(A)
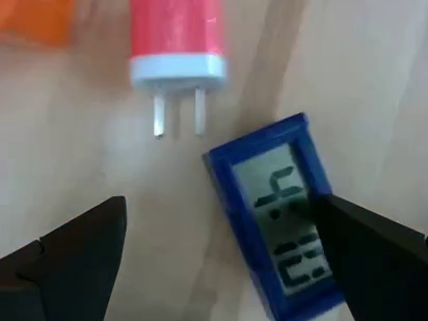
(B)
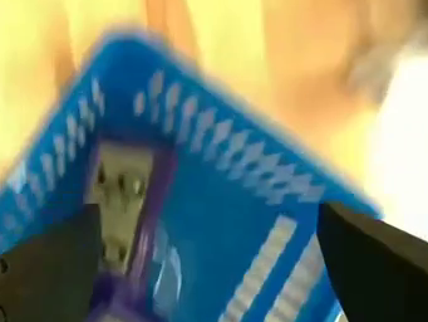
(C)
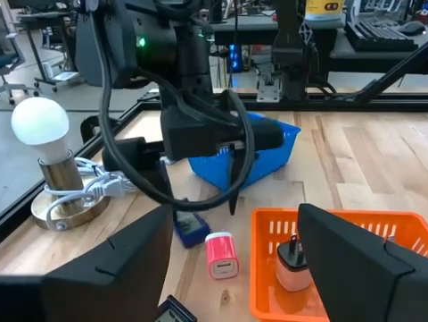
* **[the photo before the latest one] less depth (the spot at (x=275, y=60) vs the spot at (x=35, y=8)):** The spot at (x=35, y=8)
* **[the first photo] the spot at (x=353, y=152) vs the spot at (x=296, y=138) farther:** The spot at (x=353, y=152)
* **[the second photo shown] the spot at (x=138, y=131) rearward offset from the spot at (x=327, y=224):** 2.8 inches
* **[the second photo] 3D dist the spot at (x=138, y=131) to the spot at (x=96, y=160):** 0.9 inches
